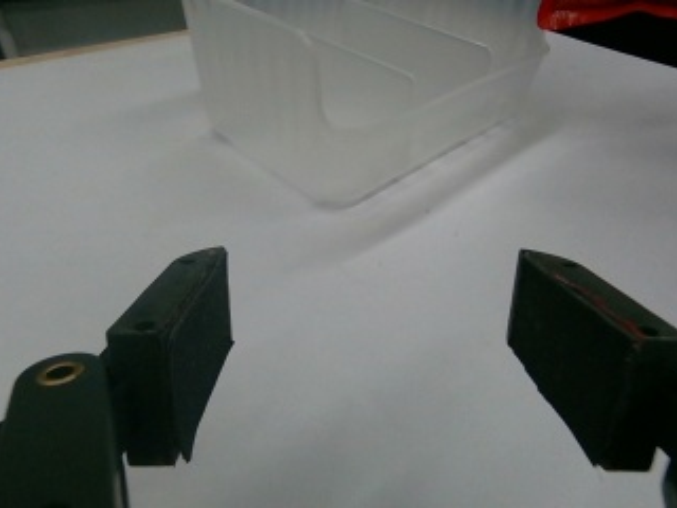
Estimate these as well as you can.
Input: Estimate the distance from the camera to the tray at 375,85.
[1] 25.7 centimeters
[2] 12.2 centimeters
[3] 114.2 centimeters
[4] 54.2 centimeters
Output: [1] 25.7 centimeters
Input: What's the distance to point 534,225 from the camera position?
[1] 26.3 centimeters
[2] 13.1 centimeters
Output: [1] 26.3 centimeters
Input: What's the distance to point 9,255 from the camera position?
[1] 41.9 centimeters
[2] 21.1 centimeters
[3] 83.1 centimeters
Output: [2] 21.1 centimeters
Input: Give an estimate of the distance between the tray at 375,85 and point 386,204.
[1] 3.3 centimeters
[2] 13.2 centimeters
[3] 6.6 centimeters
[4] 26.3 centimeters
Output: [3] 6.6 centimeters
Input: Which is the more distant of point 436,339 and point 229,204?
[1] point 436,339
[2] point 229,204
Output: [2] point 229,204
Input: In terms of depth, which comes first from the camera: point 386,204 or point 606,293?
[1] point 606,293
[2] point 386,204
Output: [1] point 606,293
